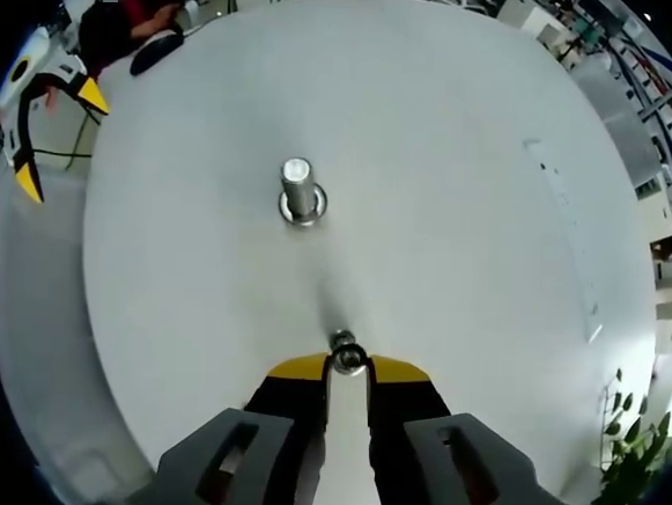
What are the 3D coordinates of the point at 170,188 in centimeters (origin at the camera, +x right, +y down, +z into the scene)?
(-16.2, -6.2, 19.5)

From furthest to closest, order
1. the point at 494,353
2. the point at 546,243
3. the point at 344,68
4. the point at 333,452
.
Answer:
the point at 344,68 → the point at 546,243 → the point at 494,353 → the point at 333,452

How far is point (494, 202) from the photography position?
210 mm

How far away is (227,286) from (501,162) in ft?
1.007

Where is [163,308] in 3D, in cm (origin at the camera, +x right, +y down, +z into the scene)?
(-15.2, 5.0, 17.4)

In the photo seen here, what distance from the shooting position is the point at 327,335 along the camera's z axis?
18.0 centimetres

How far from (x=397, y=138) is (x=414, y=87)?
9.3 cm

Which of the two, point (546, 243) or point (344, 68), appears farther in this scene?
point (344, 68)

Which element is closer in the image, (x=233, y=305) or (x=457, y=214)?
(x=233, y=305)

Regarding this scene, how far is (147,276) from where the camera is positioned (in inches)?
7.02

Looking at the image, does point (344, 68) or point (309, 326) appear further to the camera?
point (344, 68)

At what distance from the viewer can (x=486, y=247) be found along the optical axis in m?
0.200

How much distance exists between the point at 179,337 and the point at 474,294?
0.260m

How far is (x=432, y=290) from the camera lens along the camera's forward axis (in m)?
0.190

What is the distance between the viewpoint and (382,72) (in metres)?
0.235

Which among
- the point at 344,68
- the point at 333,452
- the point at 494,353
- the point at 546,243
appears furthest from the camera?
the point at 344,68

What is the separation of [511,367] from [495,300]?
77 millimetres

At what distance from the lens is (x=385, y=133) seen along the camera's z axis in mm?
216

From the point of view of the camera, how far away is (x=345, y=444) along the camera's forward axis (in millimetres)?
162

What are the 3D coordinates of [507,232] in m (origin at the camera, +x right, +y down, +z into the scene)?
(0.173, -0.020, 0.204)

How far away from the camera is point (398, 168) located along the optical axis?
0.209 metres

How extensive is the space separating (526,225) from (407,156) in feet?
0.503

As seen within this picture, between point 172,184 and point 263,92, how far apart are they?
0.451 feet
